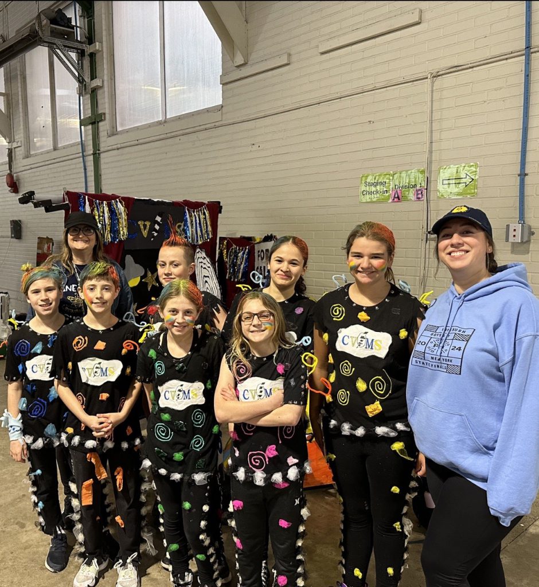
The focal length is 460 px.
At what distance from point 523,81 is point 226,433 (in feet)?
10.6

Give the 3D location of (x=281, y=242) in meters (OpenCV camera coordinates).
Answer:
(0.05, -0.23, 2.02)

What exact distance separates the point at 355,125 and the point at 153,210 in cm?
188

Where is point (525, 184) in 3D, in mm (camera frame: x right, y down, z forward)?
(1725, -736, 3084)

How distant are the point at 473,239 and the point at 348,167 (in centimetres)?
290

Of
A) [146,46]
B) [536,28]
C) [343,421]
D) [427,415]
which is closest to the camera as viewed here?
[427,415]

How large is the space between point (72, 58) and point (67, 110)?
42.0 inches

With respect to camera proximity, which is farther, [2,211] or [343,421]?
[2,211]

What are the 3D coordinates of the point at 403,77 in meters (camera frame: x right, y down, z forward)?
(1.06, -1.70, 3.61)

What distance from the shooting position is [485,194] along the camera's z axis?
328cm

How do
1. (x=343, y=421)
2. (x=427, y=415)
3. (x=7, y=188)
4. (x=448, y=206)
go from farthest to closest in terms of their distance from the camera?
1. (x=7, y=188)
2. (x=448, y=206)
3. (x=343, y=421)
4. (x=427, y=415)

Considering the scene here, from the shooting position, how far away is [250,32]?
15.3 feet

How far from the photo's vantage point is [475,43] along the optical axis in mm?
3225

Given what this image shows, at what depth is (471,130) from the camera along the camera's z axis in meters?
3.32

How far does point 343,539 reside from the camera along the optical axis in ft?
5.65

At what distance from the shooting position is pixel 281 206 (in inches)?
183

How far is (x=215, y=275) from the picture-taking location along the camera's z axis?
14.0 ft

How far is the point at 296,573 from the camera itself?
1.60 meters

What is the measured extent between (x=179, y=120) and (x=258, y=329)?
4.71 meters

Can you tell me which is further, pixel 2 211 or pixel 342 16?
pixel 2 211

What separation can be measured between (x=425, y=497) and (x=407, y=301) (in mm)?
1291

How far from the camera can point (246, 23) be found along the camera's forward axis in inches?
185

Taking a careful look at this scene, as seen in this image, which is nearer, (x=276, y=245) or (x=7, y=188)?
(x=276, y=245)
